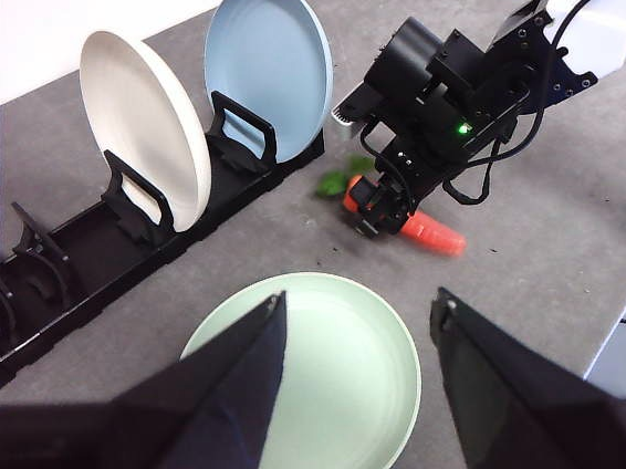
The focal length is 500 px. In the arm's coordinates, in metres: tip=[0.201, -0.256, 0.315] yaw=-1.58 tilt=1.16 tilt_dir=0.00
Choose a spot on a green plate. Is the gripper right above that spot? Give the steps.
Green plate: at (330, 370)
Spot straight below the gripper: below the image
Offset right in the image ≈ -0.031 m
Offset up in the image ≈ 0.134 m
Image right, in the arm's axes = (cos(yaw), sin(yaw)) = (cos(-1.58), sin(-1.58)) = (-0.009, -1.000)
Image up, in the arm's axes = (-sin(yaw), cos(yaw)) = (1.000, -0.009)
Move = offset right × image right + offset up × image up = -0.031 × (-0.009, -1.000) + 0.134 × (1.000, -0.009) = (0.134, 0.030) m
New position = tip + move = (0.201, -0.256) + (0.134, 0.030) = (0.335, -0.226) m
Distance to move = √(0.134² + 0.030²) = 0.137 m
Lined up (within 0.02 m)? 0.137 ≥ 0.02, so no
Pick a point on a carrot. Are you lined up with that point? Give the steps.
Carrot: at (428, 235)
Spot straight below the gripper: below the image
Offset right in the image ≈ 0.065 m
Offset up in the image ≈ 0.273 m
Image right, in the arm's axes = (cos(yaw), sin(yaw)) = (cos(-1.58), sin(-1.58)) = (-0.009, -1.000)
Image up, in the arm's axes = (-sin(yaw), cos(yaw)) = (1.000, -0.009)
Move = offset right × image right + offset up × image up = 0.065 × (-0.009, -1.000) + 0.273 × (1.000, -0.009) = (0.272, -0.067) m
New position = tip + move = (0.201, -0.256) + (0.272, -0.067) = (0.473, -0.323) m
Distance to move = √(0.272² + (-0.067)²) = 0.280 m
Lined up (within 0.02 m)? 0.280 ≥ 0.02, so no
